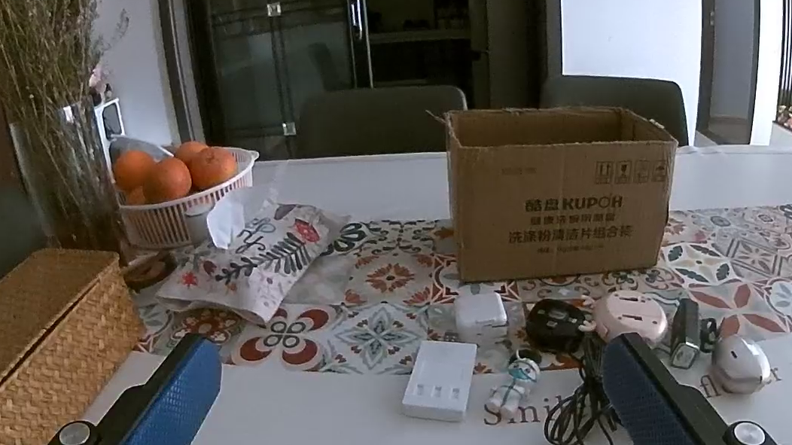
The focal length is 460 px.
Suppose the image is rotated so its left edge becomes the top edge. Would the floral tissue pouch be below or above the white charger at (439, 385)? above
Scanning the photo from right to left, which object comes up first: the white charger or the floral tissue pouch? the white charger
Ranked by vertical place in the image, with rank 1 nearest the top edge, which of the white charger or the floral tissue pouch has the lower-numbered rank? the floral tissue pouch
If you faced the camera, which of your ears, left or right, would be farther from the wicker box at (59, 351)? left
